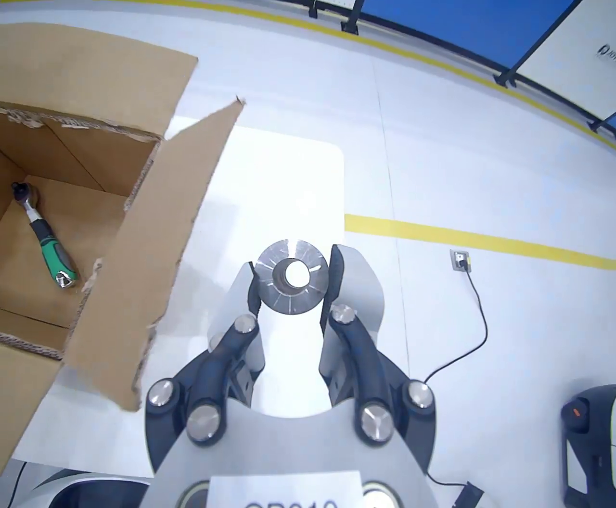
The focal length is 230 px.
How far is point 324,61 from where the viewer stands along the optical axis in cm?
155.0

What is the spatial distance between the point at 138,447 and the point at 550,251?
2132mm

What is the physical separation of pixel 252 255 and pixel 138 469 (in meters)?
0.316

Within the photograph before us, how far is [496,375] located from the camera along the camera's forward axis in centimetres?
105.2

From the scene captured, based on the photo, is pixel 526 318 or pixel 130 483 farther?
pixel 526 318

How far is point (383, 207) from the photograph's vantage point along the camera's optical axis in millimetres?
1205

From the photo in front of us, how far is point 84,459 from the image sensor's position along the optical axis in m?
0.273

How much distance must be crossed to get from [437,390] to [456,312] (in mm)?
369

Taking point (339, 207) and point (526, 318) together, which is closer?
point (339, 207)

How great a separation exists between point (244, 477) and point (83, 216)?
0.471 m

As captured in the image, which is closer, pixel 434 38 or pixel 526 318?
pixel 526 318

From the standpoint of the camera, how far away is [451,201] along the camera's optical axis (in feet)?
4.361

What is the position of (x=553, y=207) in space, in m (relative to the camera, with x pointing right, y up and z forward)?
(1.818, 0.342, 1.543)

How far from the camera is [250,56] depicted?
142.3 centimetres

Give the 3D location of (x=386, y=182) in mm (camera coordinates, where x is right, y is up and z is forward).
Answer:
(467, 390, 1269)

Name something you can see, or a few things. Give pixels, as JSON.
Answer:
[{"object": "round metal disc", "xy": [308, 299]}]

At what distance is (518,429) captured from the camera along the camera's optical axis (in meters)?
0.988

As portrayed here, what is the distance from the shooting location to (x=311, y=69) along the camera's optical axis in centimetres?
149.3
